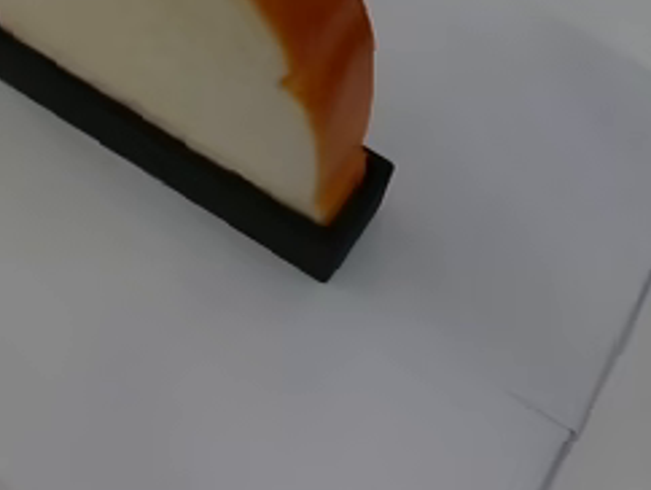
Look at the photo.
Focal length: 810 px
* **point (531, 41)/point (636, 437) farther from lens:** point (531, 41)
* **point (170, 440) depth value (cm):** 26.1
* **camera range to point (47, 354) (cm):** 26.9
